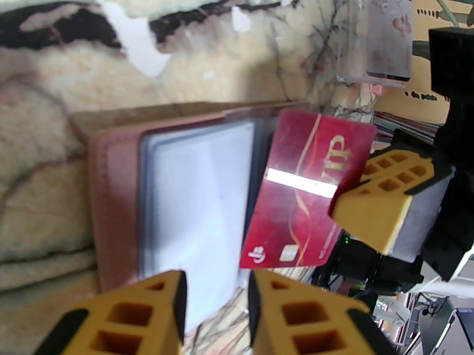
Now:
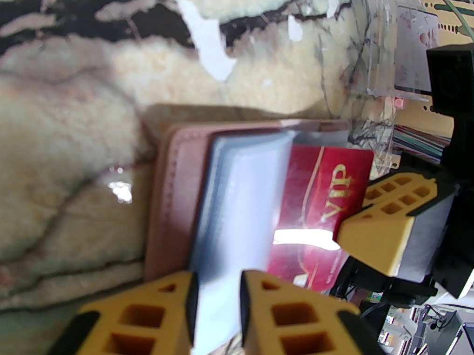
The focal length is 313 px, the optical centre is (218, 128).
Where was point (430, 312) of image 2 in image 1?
[421, 299]
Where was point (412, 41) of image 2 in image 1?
[384, 26]
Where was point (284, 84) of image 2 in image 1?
[229, 76]
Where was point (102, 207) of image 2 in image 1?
[39, 200]
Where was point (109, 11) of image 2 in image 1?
[32, 21]
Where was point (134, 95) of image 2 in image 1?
[60, 96]
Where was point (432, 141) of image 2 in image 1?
[416, 128]
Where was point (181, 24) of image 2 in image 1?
[105, 25]
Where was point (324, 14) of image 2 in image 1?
[278, 3]
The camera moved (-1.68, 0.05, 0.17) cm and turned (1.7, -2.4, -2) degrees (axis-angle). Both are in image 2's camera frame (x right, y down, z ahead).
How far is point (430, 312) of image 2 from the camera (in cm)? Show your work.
In image 1: (421, 299)
Lens distortion: too large to triangulate
Depth: about 57.0 cm
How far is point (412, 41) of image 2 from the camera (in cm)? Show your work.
In image 1: (384, 26)
Lens distortion: too large to triangulate
Depth: about 26.7 cm
